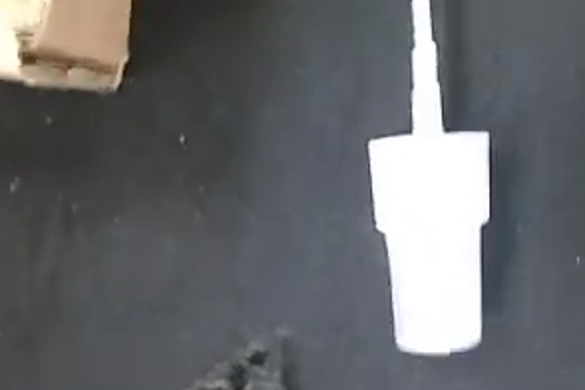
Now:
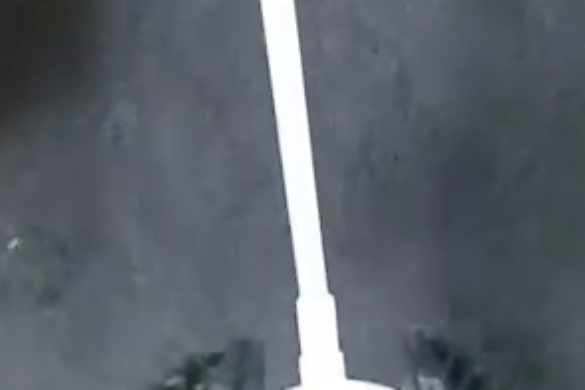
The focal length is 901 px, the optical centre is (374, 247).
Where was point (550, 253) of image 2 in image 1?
out of view
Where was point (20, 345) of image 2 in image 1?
[169, 224]
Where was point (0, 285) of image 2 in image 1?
[160, 172]
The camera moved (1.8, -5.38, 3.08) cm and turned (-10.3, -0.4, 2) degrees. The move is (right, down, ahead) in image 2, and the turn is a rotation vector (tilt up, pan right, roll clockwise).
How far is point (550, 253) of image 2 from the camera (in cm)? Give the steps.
In image 1: out of view, so can't triangulate
Depth by eye ≈ 14.3 cm
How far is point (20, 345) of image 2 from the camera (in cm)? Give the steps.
In image 1: (169, 224)
Lens distortion: small
Corrected for the turn = (169, 224) rotated by (10.3, 0.4, -2) degrees = (168, 67)
Parallax in y = 67 − 345 = -278 px
Pixels from centre = 67 − 247 = -180 px
Depth = (focal length × move down − pixels from centre × move ahead) ÷ parallax = (901 × (-5.38) − (-180) × 3.08) ÷ (-278) = (-4847.38 − (-554.4)) ÷ (-278) = -4292.98 ÷ (-278) = 15.4 cm
